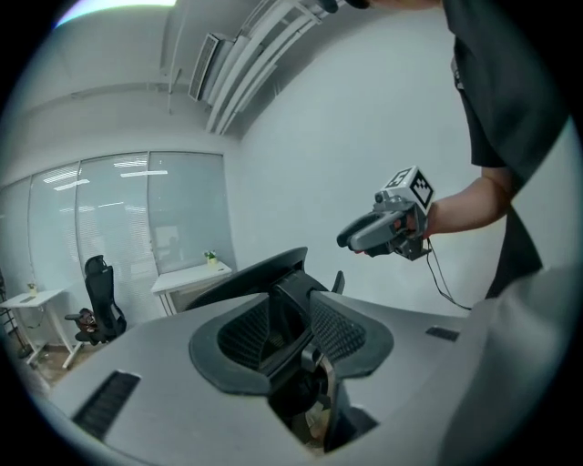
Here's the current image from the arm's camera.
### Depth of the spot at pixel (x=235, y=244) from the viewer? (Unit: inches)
Roughly 78.4 inches from the viewpoint.

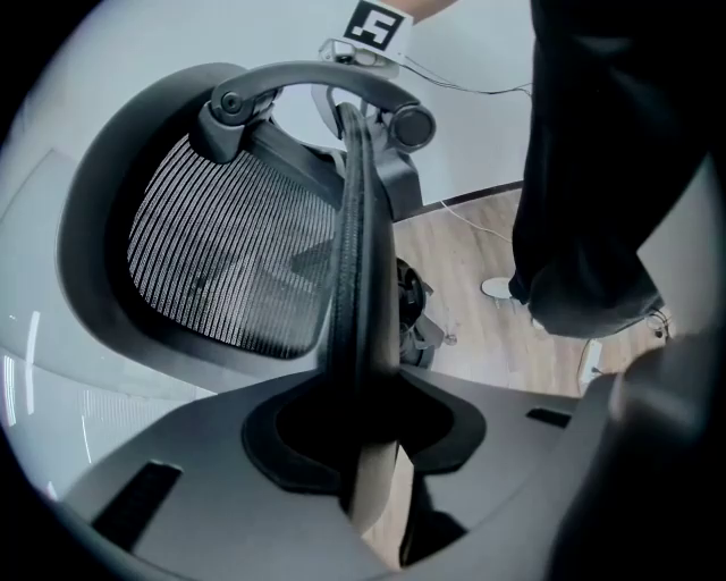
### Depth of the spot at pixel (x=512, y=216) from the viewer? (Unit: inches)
Roughly 35.7 inches from the viewpoint.

